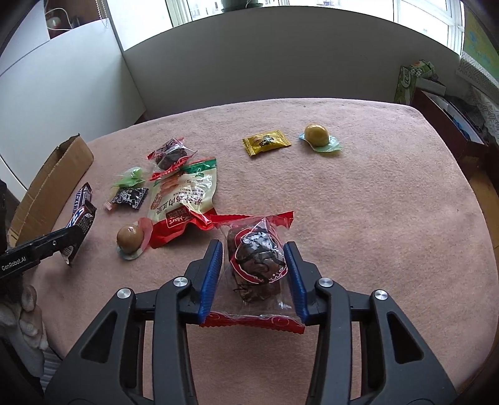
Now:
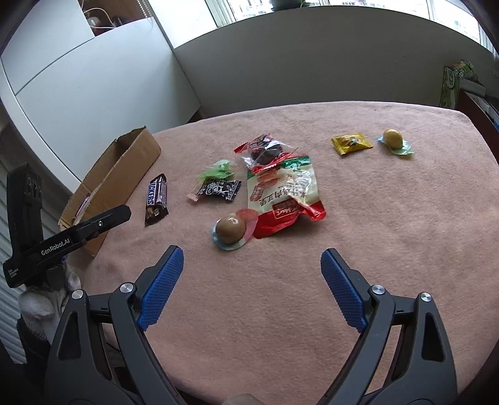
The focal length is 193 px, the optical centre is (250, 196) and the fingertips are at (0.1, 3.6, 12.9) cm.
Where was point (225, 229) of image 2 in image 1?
[122, 239]
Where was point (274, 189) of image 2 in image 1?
[170, 196]
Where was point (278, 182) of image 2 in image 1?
[175, 188]
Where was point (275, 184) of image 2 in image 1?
[172, 191]
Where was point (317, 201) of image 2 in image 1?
[210, 208]
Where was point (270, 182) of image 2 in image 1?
[169, 189]
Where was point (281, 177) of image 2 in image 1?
[180, 183]
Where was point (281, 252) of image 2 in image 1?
[172, 263]
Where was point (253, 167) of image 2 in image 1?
[153, 174]
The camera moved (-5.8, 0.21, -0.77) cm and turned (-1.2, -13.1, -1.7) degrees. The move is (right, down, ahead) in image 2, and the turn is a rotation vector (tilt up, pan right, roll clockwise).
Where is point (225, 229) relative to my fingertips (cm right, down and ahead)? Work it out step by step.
Match in image 1: (122, 239)
Lens distortion: too large to triangulate
Depth by eye ≈ 17.4 cm
Right of the camera = (x − centre x) × depth / focal length = (225 − 250) × 17.4 / 193 = -2.3 cm
Down from the camera = (y − centre y) × depth / focal length = (229 − 196) × 17.4 / 193 = 3.0 cm
From the fingertips = (right, down, depth) − fingertips = (-2.3, 3.0, 17.4) − (0.1, 3.6, 12.9) = (-2.4, -0.6, 4.5) cm
Would the fingertips close on that exact spot? no
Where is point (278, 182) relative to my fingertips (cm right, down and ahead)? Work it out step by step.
Match in image 1: (175, 188)
Lens distortion: too large to triangulate
Depth by eye ≈ 19.2 cm
Right of the camera = (x − centre x) × depth / focal length = (278 − 250) × 19.2 / 193 = 2.8 cm
Down from the camera = (y − centre y) × depth / focal length = (182 − 196) × 19.2 / 193 = -1.4 cm
From the fingertips = (right, down, depth) − fingertips = (2.8, -1.4, 19.2) − (0.1, 3.6, 12.9) = (2.7, -5.0, 6.3) cm
Would the fingertips close on that exact spot? no
